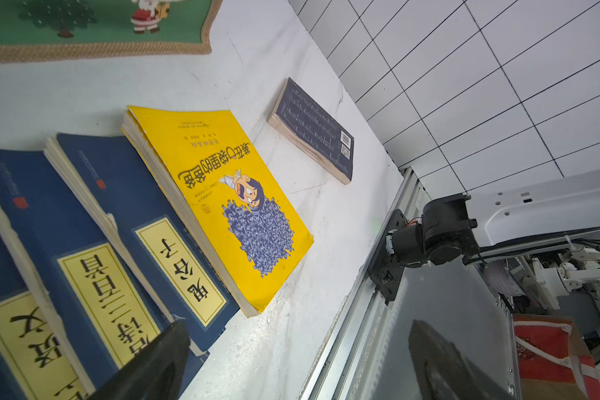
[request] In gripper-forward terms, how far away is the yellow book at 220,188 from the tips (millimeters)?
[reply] 156 millimeters
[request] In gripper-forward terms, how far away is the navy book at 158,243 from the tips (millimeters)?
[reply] 89 millimeters
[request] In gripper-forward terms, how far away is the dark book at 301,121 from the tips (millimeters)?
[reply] 359 millimeters
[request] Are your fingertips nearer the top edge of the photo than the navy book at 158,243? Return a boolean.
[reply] false
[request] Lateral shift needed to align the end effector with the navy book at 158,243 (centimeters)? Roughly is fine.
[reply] 11 centimeters to the left
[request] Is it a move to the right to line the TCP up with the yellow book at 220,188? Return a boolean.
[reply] false
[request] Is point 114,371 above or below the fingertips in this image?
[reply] below
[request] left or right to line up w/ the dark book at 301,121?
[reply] right
